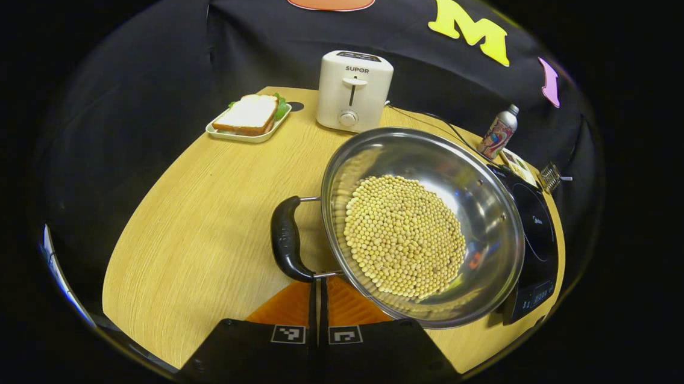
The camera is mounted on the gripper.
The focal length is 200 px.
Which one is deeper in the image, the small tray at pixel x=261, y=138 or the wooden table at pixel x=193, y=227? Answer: The small tray.
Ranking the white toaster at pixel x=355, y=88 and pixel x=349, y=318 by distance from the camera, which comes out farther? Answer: The white toaster at pixel x=355, y=88.
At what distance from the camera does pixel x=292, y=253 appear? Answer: Roughly 125 mm.
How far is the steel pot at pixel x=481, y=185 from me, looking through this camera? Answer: Roughly 229 mm.
